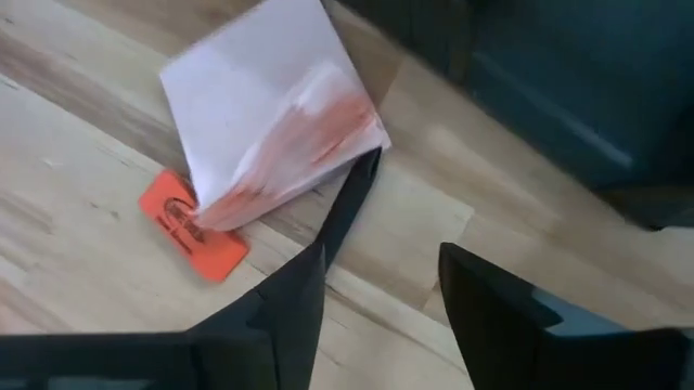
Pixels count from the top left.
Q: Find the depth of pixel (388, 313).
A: Around 13.0 cm.
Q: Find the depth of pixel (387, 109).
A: Around 13.2 cm.
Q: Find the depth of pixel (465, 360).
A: Around 8.7 cm.
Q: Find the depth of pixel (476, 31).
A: Around 12.5 cm.
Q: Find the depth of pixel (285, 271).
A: Around 8.4 cm.
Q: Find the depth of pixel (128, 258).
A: Around 15.3 cm.
